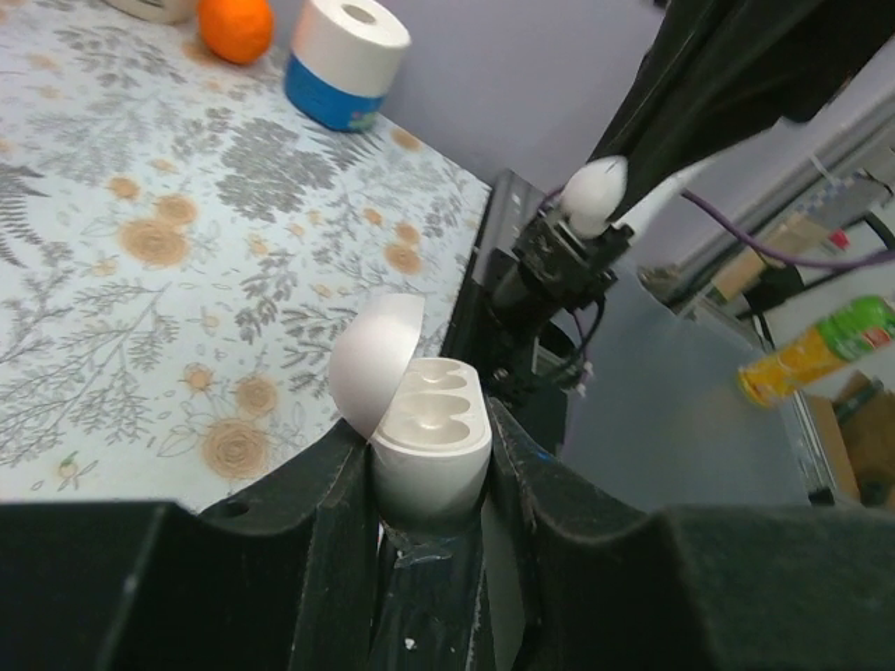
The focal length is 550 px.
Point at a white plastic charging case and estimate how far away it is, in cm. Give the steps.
Position in the image: (417, 408)
Opposite edges: (371, 303), (461, 522)
Span in the image = sqrt((461 - 371)^2 + (522 - 303)^2) = 237 px
Physical span ≈ 4.7 cm
Distance from the camera = focal length * physical span / span in the image = 550 * 4.7 / 237 = 10.9 cm
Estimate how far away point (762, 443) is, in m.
0.691
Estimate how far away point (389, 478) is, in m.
0.101
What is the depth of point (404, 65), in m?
0.682
